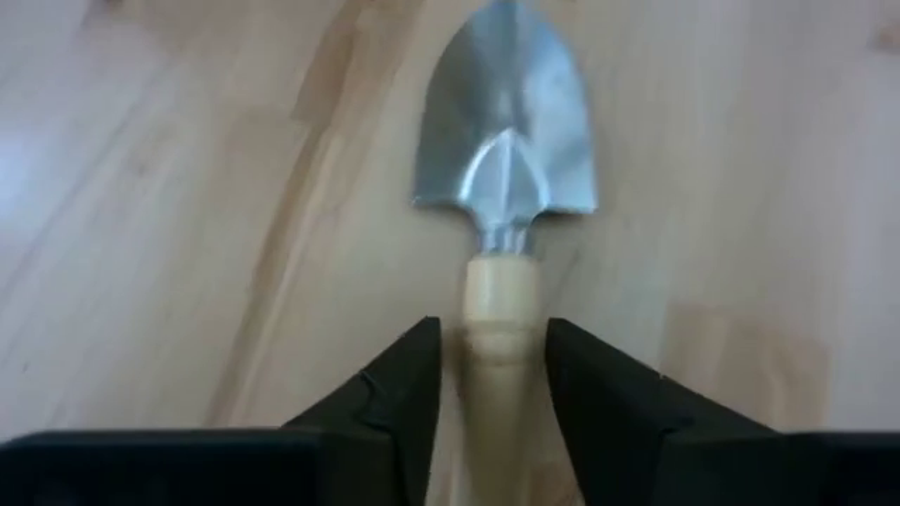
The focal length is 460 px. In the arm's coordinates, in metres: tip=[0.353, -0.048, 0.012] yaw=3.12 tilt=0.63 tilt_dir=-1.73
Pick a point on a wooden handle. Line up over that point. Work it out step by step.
Wooden handle: pixel (501, 363)
Where the gripper would land: (496, 336)
Error right in the picture ≈ -0.001 m
Error up in the picture ≈ -0.007 m
Picture right, in the arm's axes = (cos(yaw), sin(yaw)) = (cos(3.12), sin(3.12)) = (-1.000, 0.022)
Picture up, in the arm's axes = (-sin(yaw), cos(yaw)) = (-0.022, -1.000)
Move = error right × picture right + error up × picture up = -0.001 × (-1.000, 0.022) + (-0.007) × (-0.022, -1.000) = (0.001, 0.007) m
New position = tip + move = (0.353, -0.048) + (0.001, 0.007) = (0.354, -0.041) m
Length of the move = √(0.001² + 0.007²) = 0.007 m
Lined up before moving (within 0.02 m)? 0.007 < 0.02, so yes
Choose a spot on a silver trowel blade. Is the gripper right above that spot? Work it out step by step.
Silver trowel blade: pixel (504, 156)
Where the gripper would land: (496, 336)
Error right in the picture ≈ 0.001 m
Error up in the picture ≈ 0.042 m
Picture right, in the arm's axes = (cos(yaw), sin(yaw)) = (cos(3.12), sin(3.12)) = (-1.000, 0.022)
Picture up, in the arm's axes = (-sin(yaw), cos(yaw)) = (-0.022, -1.000)
Move = error right × picture right + error up × picture up = 0.001 × (-1.000, 0.022) + 0.042 × (-0.022, -1.000) = (-0.002, -0.042) m
New position = tip + move = (0.353, -0.048) + (-0.002, -0.042) = (0.351, -0.090) m
Length of the move = √((-0.002)² + (-0.042)²) = 0.042 m
Lined up (within 0.02 m)? 0.042 ≥ 0.02, so no
